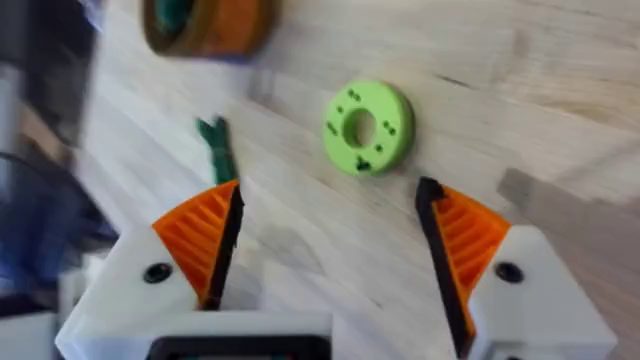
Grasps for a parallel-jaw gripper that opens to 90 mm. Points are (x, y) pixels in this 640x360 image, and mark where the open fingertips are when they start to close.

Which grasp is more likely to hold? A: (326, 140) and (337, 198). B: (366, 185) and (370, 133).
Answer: B

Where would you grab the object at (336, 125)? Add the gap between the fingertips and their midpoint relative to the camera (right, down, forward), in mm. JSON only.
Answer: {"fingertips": [[369, 126], [378, 71]], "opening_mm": 50, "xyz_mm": [46, -69, 336]}

